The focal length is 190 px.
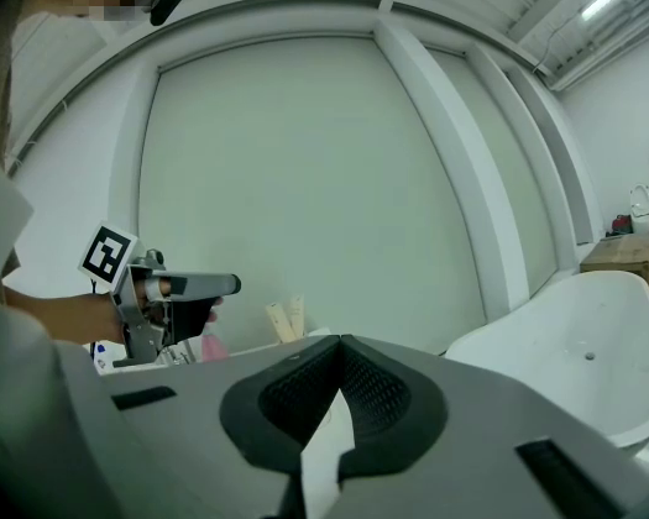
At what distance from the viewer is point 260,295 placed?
745 mm

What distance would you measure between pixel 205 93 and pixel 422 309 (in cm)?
168.6

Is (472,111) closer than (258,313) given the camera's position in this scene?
No

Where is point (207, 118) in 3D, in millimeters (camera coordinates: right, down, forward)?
(-655, -739, 769)

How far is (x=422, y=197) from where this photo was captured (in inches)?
32.18

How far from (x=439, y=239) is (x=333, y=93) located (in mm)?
994

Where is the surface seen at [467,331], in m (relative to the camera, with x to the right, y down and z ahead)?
(0.741, 0.399, 0.790)

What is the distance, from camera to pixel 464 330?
792 mm

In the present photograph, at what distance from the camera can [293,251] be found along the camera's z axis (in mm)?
766

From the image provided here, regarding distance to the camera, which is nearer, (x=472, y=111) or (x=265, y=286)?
(x=265, y=286)

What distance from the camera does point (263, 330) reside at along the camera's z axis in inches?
29.01

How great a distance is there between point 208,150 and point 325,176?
603mm

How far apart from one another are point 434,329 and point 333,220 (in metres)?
0.710

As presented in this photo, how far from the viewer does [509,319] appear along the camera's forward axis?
580 mm

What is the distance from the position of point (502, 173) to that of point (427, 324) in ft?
3.685

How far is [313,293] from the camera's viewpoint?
30.00 inches

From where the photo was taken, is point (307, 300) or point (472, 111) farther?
point (472, 111)

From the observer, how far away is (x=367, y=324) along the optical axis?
0.770 m

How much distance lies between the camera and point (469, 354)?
529 millimetres

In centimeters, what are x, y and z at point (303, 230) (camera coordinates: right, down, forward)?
(-8.9, -12.1, 77.4)

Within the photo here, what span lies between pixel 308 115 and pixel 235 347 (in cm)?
114.2
